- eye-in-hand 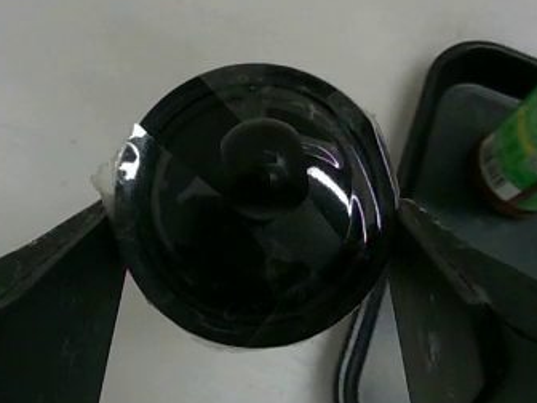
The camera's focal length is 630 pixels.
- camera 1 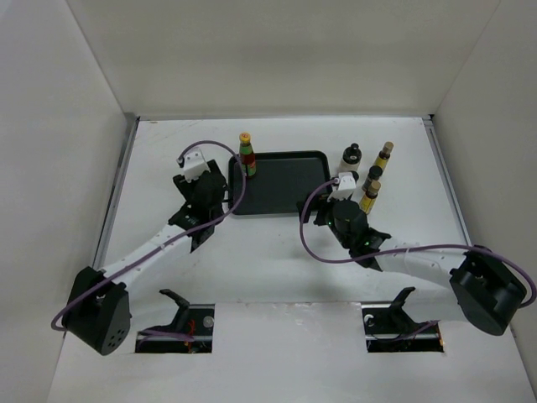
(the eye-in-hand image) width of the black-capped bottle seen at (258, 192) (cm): 6
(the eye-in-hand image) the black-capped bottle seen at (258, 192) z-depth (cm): 11
